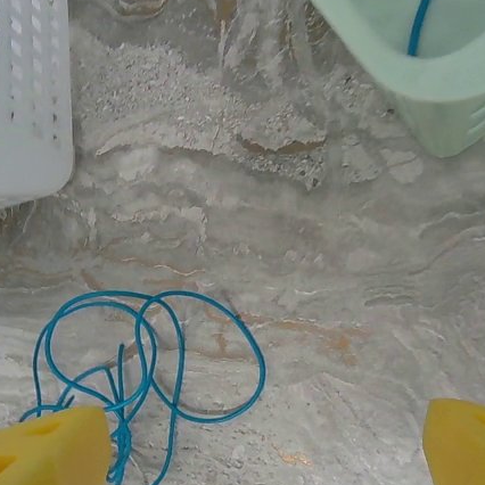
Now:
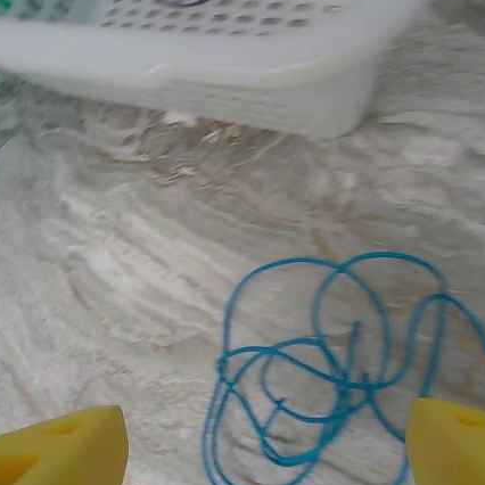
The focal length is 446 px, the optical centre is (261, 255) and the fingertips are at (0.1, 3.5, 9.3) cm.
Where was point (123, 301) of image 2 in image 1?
out of view
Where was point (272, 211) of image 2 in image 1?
[50, 269]
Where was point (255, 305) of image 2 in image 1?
[64, 354]
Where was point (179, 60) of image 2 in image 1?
out of view
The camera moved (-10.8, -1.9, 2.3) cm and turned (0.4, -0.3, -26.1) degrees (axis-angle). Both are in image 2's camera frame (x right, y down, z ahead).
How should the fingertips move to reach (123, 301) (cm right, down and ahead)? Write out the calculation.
Match in image 1: out of view, so can't triangulate
Estimated depth ≈ 22.4 cm
Right of the camera = (x - centre x) · depth / focal length = (123 - 261) · 22.4 / 446 = -6.9 cm
Down from the camera = (y - centre y) · depth / focal length = (301 - 255) · 22.4 / 446 = 2.3 cm
From the fingertips = (right, down, depth) - fingertips = (-6.9, 2.3, 22.4) - (0.1, 3.5, 9.3) = (-7.0, -1.2, 13.1) cm
If I closed now, would that point be between the fingertips? no
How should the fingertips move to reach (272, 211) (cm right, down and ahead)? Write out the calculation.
Match in image 1: (50, 269)
Lens distortion: small
Corrected for the turn = (50, 269) rotated by (-0.4, 0.3, 26.1) degrees = (67, 179)
Shift in x = 67 - 272 = -205 px
Pixels from centre = 67 - 261 = -194 px
Depth = (focal length · move right - pixels from centre · move ahead) / shift = (446 · (-10.8) - (-194) · 2.3) / (-205) = (-4816.8 - (-446.2)) / (-205) = -4370.6 / (-205) = 21.3 cm
Right of the camera = (x - centre x) · depth / focal length = (272 - 261) · 21.3 / 446 = 0.5 cm
Down from the camera = (y - centre y) · depth / focal length = (211 - 255) · 21.3 / 446 = -2.1 cm
From the fingertips = (right, down, depth) - fingertips = (0.5, -2.1, 21.3) - (0.1, 3.5, 9.3) = (0.4, -5.6, 12.0) cm
If I closed now, would that point be between the fingertips? no
